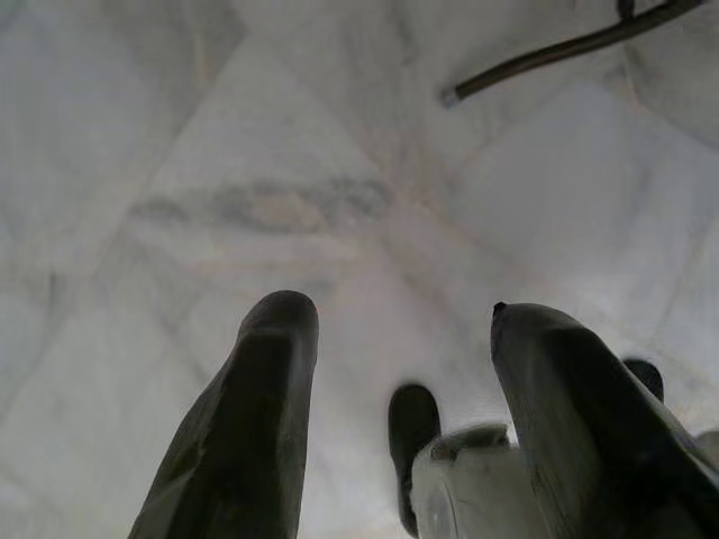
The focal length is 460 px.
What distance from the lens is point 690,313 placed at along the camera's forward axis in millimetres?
634

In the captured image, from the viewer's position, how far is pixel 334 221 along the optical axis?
2.176ft

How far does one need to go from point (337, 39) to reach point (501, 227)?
372mm

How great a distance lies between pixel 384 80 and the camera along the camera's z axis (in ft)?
2.222

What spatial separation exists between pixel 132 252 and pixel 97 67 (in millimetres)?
340

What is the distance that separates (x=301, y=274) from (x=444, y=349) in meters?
0.229

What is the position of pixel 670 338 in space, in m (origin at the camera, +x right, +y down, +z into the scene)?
(0.427, 0.097, 0.632)

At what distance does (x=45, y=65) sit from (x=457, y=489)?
945 mm

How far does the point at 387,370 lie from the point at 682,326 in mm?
416

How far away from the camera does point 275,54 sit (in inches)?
27.11

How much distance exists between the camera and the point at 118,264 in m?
0.676

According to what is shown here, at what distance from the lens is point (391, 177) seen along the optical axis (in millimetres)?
664

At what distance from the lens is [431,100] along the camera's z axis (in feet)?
2.203

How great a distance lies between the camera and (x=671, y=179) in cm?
65.3

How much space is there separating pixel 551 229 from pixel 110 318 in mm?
653

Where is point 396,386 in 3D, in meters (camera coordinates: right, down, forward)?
(0.045, 0.165, 0.640)

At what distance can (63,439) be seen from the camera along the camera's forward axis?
2.170 feet

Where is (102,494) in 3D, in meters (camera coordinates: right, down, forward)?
(-0.375, 0.325, 0.654)
